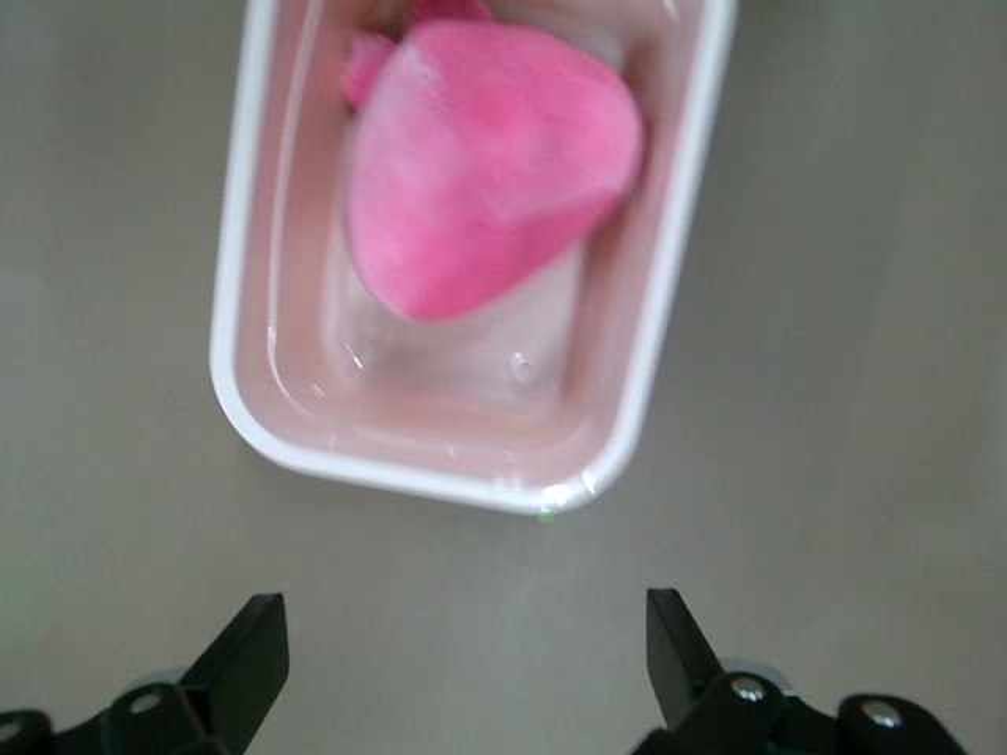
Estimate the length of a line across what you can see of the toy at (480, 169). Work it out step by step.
Actual size ≈ 16.7 cm
Opposite edges: (350, 169), (638, 169)
Size in the image = 638 - 350 = 288 px
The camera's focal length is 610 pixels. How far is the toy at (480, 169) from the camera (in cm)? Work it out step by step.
Distance from the camera = focal length × actual size / size in the image = 610 × 16.7 / 288 = 35.4 cm
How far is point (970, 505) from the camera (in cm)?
48.9
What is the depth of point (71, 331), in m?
0.453
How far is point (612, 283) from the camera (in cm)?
40.3
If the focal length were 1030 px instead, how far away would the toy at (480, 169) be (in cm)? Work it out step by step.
Distance from the camera = focal length × actual size / size in the image = 1030 × 16.7 / 288 = 59.7 cm
